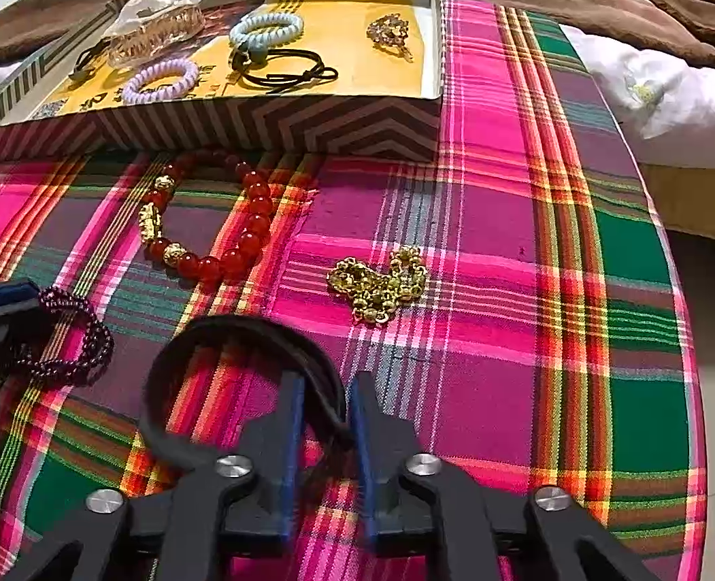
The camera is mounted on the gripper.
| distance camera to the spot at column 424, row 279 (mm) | 153 |
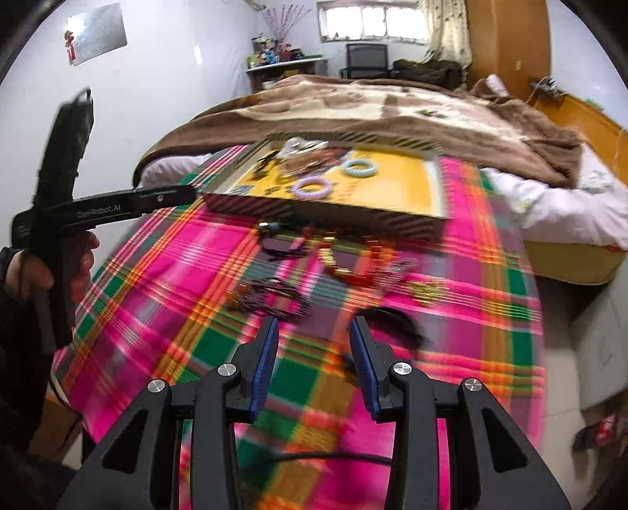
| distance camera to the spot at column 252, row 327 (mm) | 201 |
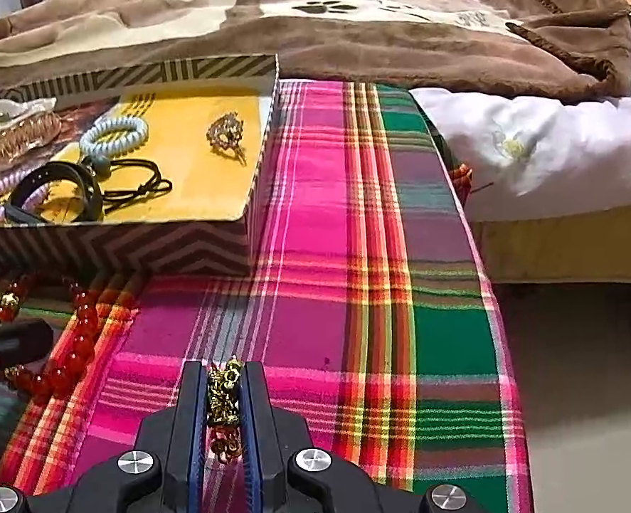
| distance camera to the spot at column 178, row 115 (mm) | 334 |
